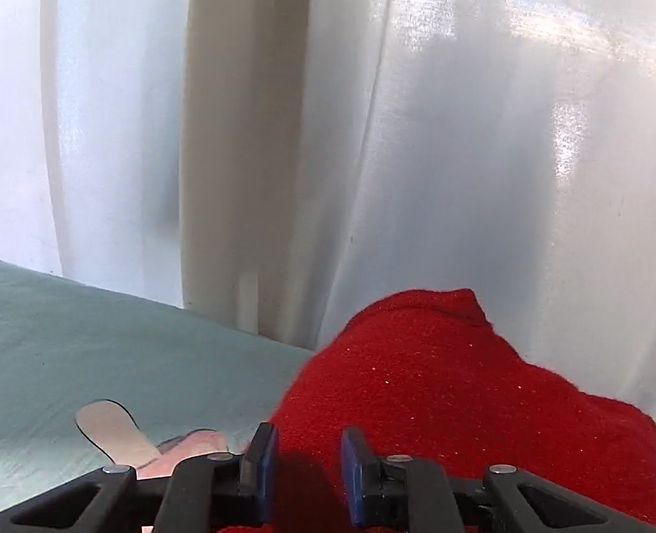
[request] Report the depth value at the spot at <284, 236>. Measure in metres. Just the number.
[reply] 0.434
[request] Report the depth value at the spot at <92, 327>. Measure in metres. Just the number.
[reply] 0.389
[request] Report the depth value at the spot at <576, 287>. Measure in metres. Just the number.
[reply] 0.372
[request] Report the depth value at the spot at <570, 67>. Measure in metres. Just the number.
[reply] 0.311
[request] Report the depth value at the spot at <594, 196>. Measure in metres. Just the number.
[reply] 0.340
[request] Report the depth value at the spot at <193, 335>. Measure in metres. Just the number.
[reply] 0.396
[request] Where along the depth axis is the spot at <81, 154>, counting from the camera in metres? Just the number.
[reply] 0.445
